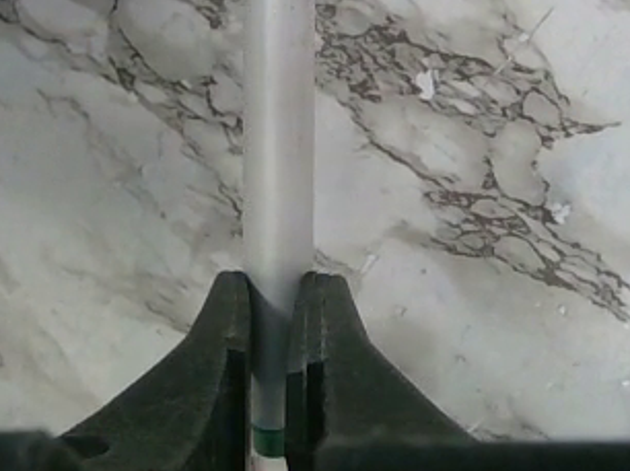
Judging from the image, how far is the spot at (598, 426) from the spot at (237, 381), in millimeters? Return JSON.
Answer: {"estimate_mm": 174}
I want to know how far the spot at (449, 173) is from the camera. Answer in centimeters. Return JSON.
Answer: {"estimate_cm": 24.4}
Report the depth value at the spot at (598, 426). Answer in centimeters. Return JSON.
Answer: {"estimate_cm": 24.1}
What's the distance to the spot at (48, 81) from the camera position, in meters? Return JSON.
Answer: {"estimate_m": 0.255}
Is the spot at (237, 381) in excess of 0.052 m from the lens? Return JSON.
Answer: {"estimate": true}
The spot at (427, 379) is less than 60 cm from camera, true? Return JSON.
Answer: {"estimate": true}
